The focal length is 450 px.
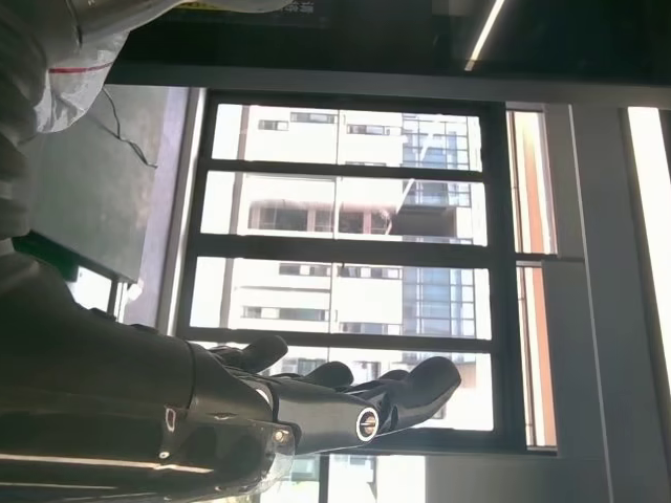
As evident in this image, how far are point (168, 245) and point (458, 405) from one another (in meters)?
2.041

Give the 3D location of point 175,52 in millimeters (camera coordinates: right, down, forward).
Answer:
(-161, -200, 456)

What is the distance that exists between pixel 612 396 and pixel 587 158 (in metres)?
1.392

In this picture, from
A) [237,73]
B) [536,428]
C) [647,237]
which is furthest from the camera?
[536,428]

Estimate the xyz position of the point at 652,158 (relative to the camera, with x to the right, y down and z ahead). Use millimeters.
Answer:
(1407, -411, 1981)

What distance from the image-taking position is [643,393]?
2.288m

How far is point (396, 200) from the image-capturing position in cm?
316.2

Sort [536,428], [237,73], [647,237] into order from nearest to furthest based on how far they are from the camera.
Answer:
[237,73] < [647,237] < [536,428]

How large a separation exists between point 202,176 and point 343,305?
1.338 metres

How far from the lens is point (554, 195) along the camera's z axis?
9.829ft

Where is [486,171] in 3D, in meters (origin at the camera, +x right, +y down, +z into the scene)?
(1.062, -0.561, 3.159)

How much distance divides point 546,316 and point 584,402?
52.5 centimetres

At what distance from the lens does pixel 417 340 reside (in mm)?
2856

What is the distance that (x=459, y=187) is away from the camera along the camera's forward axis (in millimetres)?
3147

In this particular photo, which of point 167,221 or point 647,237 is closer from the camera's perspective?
point 647,237

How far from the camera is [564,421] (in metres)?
2.540

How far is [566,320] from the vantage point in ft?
8.955

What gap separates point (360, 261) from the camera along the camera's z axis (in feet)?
10.007

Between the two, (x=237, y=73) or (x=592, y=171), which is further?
(x=592, y=171)

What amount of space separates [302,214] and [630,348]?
6.979 feet

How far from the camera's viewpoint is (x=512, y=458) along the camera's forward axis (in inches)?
99.10

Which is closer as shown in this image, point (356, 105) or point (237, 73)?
point (237, 73)

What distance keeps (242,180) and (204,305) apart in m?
0.940
